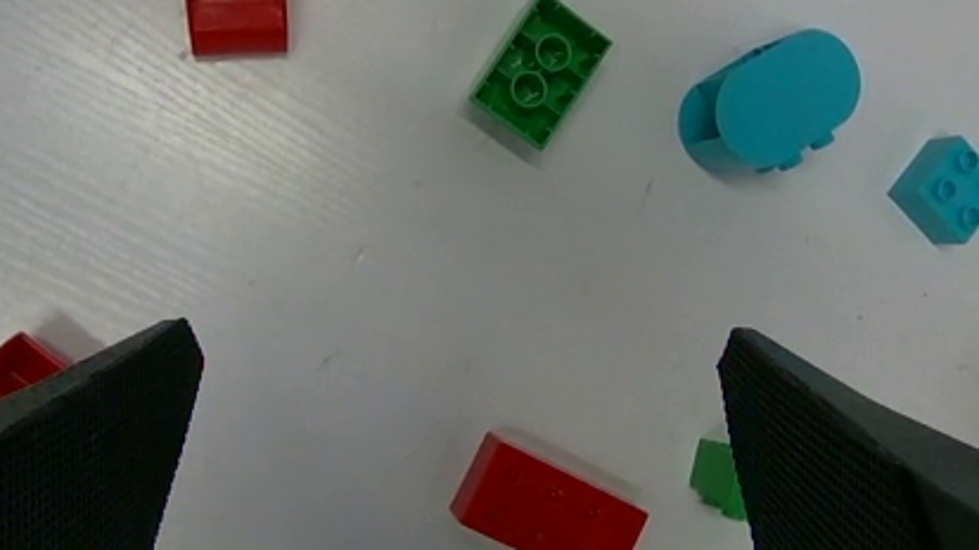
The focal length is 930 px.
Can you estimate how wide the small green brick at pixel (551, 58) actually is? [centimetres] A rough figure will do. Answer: about 3 centimetres
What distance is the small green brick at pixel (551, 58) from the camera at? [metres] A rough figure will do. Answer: about 0.33 metres
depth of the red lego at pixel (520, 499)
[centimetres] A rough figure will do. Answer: about 32 centimetres
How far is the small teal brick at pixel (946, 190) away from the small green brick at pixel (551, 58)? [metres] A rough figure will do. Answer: about 0.17 metres
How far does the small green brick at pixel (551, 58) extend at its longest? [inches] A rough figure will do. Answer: about 2 inches
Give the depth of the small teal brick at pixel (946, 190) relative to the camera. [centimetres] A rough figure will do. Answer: about 36 centimetres
